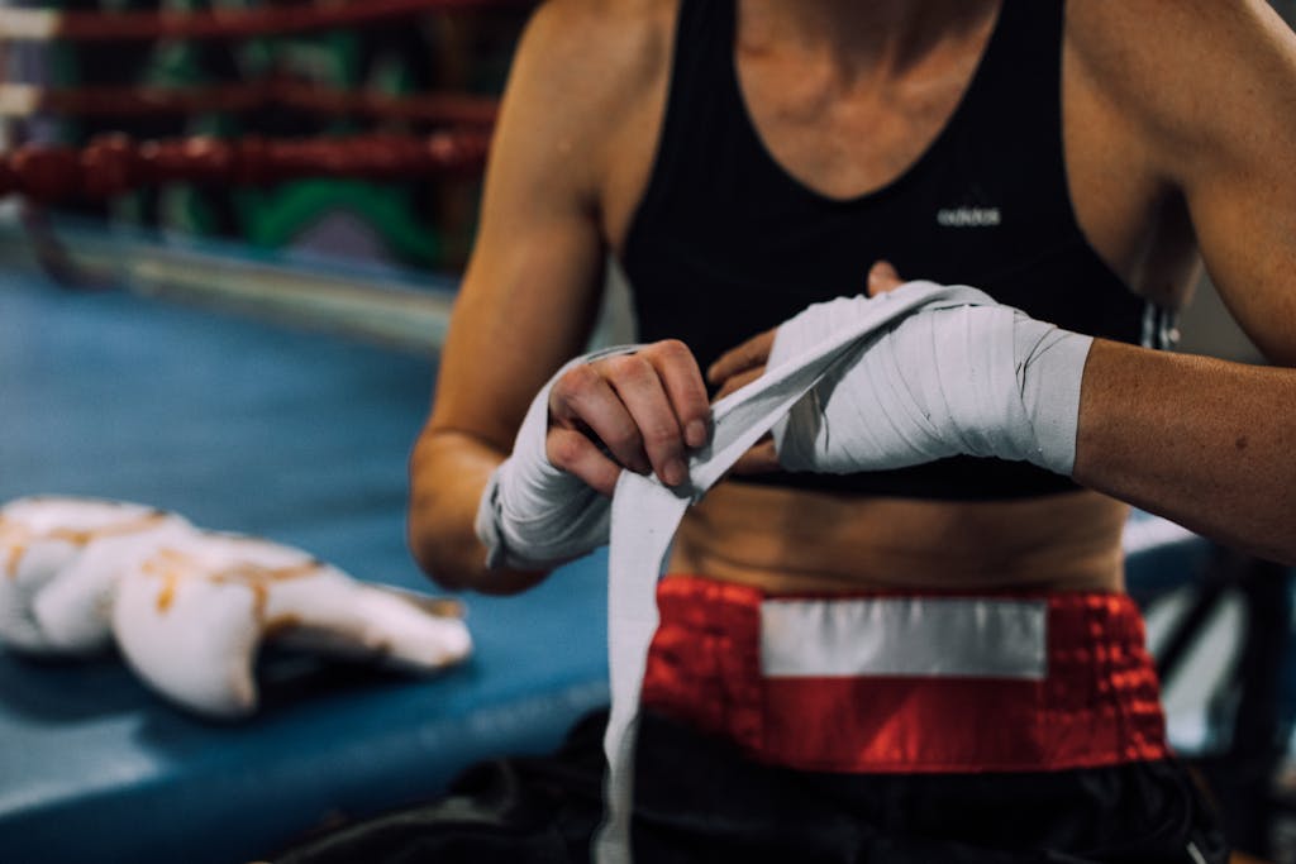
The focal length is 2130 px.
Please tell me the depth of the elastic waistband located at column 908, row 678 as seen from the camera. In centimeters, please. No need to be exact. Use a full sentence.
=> Relative to the camera, the elastic waistband located at column 908, row 678 sits at a depth of 126 cm.
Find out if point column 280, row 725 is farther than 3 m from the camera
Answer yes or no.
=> No.
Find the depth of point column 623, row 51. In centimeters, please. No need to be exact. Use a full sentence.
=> The distance between the lens and point column 623, row 51 is 138 cm.
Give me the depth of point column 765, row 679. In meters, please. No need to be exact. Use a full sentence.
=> From the viewpoint of this photo, point column 765, row 679 is 1.28 m away.
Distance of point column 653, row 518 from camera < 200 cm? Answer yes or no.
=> Yes.
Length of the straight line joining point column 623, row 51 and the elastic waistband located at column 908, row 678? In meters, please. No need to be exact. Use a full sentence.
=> Point column 623, row 51 and the elastic waistband located at column 908, row 678 sit about 0.44 m from each other.
